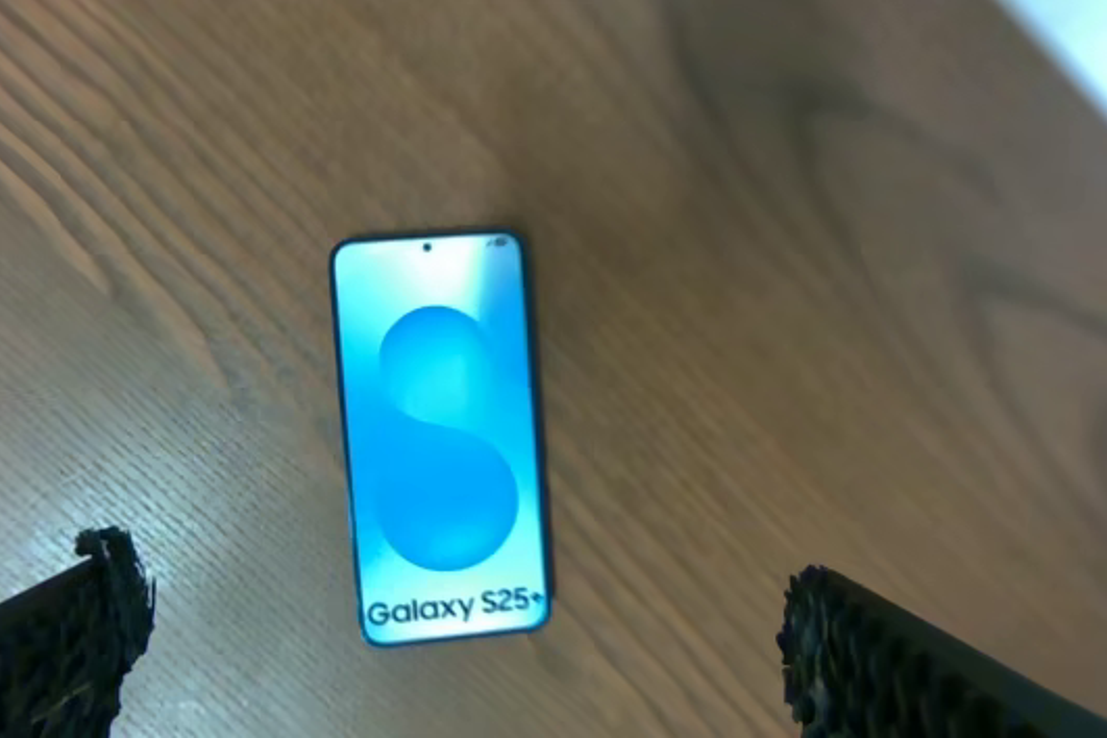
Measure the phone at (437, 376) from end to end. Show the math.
Real size ≈ 15.9 cm
Edge pixels: (426, 234), (458, 637)
Size in pixels = sqrt((458 - 426)^2 + (637 - 234)^2) = 404 px
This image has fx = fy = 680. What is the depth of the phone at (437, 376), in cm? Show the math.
Depth = focal length * real size / size in pixels = 680 * 15.9 / 404 = 26.8 cm
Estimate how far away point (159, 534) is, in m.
0.26
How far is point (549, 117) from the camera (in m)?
0.27
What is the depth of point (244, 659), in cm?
26.3
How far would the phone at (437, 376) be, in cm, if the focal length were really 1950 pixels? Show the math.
Depth = focal length * real size / size in pixels = 1950 * 15.9 / 404 = 76.7 cm
